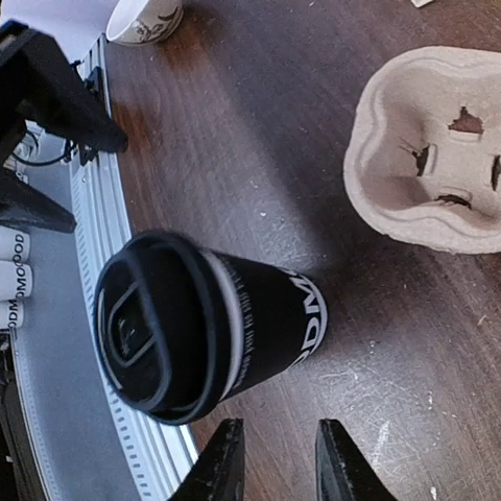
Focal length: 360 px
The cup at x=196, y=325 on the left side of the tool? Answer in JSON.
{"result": true}
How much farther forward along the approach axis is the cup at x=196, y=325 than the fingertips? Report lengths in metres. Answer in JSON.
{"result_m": 0.043}
